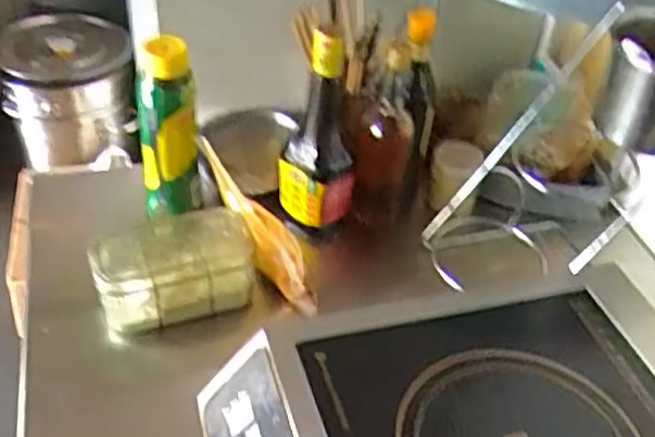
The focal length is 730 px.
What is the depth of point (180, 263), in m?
0.803
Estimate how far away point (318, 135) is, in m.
0.863
